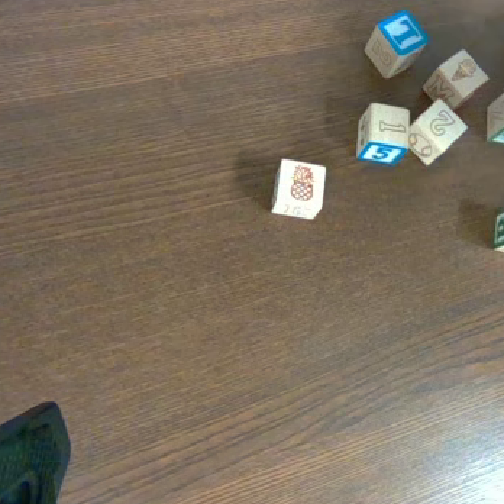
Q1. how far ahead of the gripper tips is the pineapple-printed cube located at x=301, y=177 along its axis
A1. 234 mm

